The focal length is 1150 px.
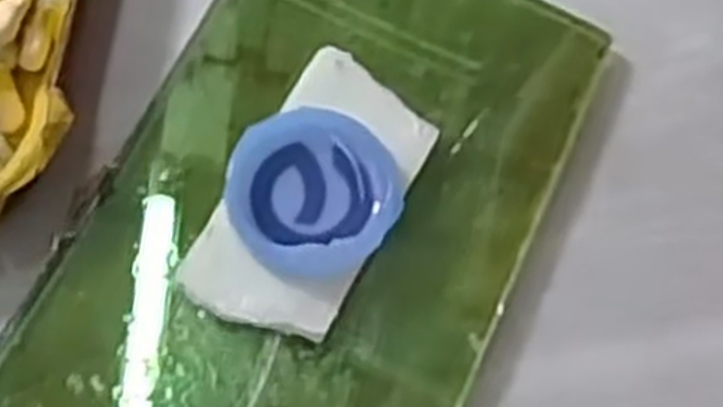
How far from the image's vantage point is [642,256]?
188 millimetres

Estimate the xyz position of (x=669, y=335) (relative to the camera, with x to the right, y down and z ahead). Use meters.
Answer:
(0.048, 0.021, 0.183)

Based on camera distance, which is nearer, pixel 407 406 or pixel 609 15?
pixel 407 406

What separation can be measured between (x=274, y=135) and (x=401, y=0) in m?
0.034

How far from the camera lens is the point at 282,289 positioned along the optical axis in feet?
0.573

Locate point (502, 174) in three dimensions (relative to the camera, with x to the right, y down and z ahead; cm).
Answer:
(2.3, -0.5, 18.6)

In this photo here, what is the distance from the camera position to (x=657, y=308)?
7.25 inches

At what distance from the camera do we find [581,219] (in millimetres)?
189

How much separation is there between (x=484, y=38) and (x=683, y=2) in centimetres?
3.8

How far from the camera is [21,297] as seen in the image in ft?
0.588

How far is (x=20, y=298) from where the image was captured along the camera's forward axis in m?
0.179

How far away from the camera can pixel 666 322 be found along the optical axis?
183mm

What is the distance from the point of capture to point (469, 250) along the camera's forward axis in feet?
0.599

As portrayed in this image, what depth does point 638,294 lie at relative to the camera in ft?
0.607

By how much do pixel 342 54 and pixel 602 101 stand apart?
45 mm

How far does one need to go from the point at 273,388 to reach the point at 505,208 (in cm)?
4.7

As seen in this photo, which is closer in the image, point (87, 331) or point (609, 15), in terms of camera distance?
point (87, 331)

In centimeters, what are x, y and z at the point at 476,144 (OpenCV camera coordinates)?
(1.9, -1.0, 18.7)

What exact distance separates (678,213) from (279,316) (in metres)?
0.068

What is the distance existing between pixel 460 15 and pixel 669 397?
0.071 m
